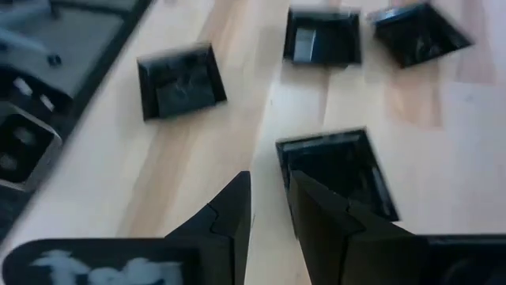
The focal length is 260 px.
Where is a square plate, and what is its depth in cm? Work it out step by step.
Position in the image: (182, 84)
Opposite edges: (141, 91), (218, 72)
Apparent span = √((218 − 141)² + (91 − 72)²) = 79 px
Physical span ≈ 6.1 cm
Depth = focal length × physical span / apparent span = 260 × 6.1 / 79 = 20.1 cm
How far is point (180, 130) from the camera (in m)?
0.199
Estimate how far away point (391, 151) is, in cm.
18.4
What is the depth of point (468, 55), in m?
0.219
